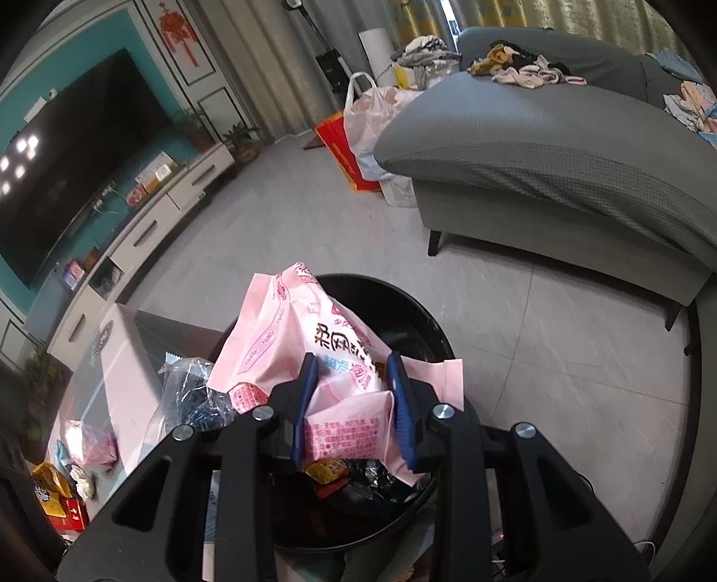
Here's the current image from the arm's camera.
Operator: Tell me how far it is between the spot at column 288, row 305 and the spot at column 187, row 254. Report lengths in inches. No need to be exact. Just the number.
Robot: 66
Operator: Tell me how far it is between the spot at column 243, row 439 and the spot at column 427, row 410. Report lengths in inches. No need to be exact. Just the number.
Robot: 2
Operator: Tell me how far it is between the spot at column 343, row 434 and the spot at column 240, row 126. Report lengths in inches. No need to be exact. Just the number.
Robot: 107
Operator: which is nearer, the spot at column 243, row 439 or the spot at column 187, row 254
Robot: spot at column 243, row 439
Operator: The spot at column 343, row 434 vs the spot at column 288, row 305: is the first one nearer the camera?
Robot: yes
